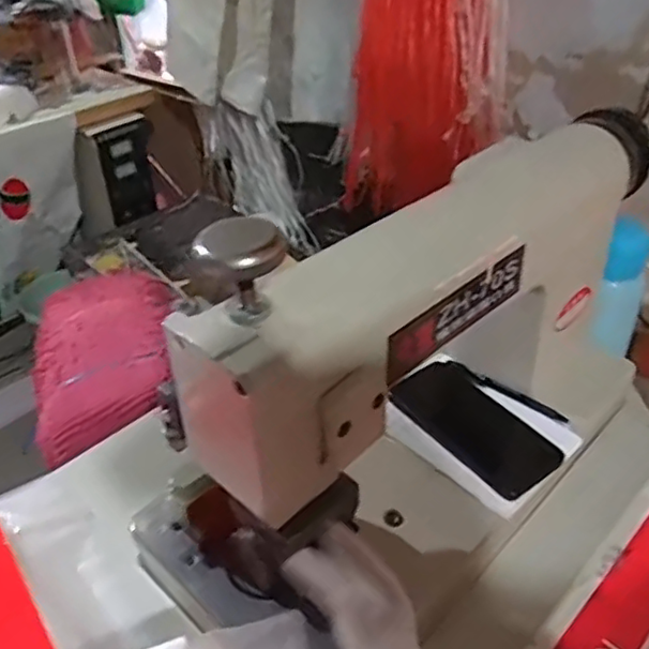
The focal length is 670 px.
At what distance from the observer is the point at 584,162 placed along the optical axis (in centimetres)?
63.8

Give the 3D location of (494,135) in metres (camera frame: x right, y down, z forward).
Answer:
(0.292, -0.325, 1.146)

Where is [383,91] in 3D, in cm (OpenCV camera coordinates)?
(10.1, -39.6, 113.5)

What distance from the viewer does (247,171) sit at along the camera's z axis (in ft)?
5.59

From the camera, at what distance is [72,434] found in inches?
38.56

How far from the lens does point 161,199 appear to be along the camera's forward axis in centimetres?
189.4

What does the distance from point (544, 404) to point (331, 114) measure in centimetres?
98.9

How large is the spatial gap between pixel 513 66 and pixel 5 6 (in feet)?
3.98

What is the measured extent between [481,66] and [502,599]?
0.85 metres

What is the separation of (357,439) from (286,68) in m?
1.26

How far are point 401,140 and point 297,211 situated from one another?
50.9cm

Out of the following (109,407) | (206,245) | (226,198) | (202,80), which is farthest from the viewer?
(226,198)

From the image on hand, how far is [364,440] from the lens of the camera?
443 millimetres

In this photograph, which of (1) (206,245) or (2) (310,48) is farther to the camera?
(2) (310,48)

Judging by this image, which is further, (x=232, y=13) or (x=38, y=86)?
(x=38, y=86)

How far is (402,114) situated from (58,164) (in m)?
0.90

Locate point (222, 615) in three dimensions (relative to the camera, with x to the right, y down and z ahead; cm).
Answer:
(-8.0, 22.7, 52.2)

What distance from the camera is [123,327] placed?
1.14 metres

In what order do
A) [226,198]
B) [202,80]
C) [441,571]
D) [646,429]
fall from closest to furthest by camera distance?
[441,571] → [646,429] → [202,80] → [226,198]

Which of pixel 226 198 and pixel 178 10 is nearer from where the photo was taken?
pixel 178 10

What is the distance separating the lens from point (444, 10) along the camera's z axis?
42.04 inches

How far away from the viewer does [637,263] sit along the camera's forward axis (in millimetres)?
719

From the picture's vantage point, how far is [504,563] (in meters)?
0.55
